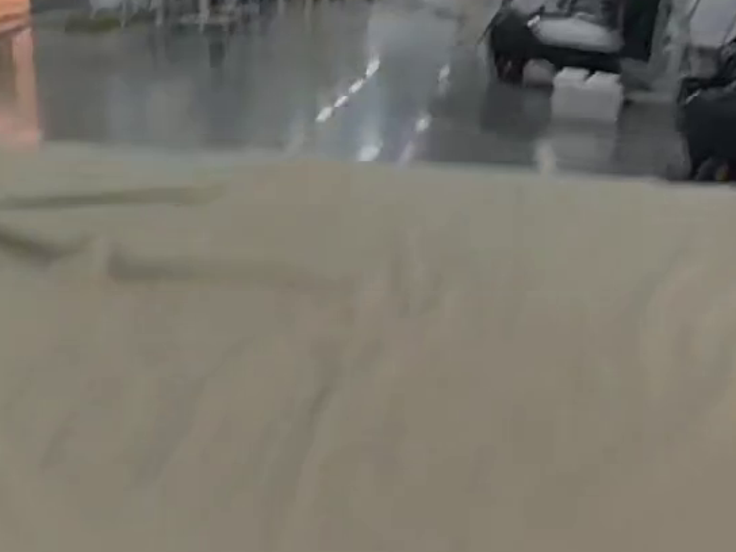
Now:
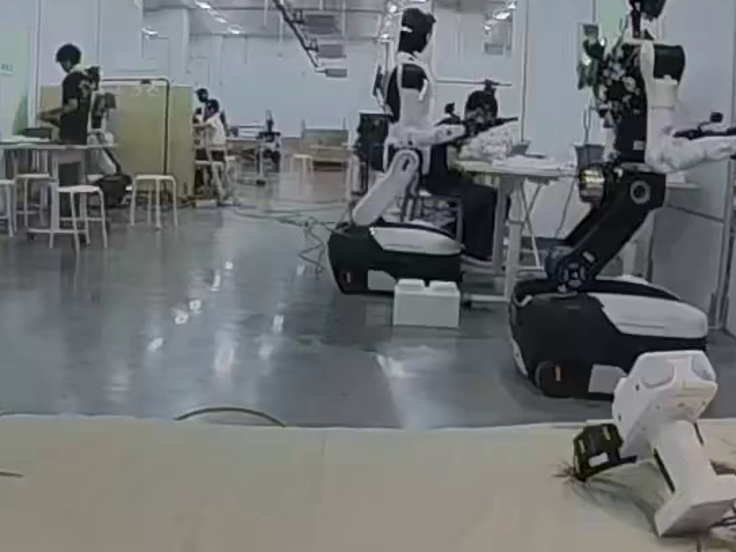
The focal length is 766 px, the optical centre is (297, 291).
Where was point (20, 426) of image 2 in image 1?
[205, 159]
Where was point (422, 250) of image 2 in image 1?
[583, 44]
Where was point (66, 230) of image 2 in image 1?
[216, 20]
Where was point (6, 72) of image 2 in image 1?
out of view
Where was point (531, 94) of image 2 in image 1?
out of view
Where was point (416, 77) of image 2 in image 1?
out of view
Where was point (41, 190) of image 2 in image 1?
out of view
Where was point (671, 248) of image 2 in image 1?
out of view
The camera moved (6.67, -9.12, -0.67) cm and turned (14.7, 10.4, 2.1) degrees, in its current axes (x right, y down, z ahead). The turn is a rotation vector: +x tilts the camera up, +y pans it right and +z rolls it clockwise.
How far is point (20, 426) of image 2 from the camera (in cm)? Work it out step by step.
Same point in image 1: (205, 159)
Lens distortion: too large to triangulate
Estimated depth ≈ 96.8 cm
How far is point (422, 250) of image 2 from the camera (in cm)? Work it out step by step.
Same point in image 1: (583, 44)
Lens distortion: too large to triangulate
Estimated depth ≈ 391.9 cm
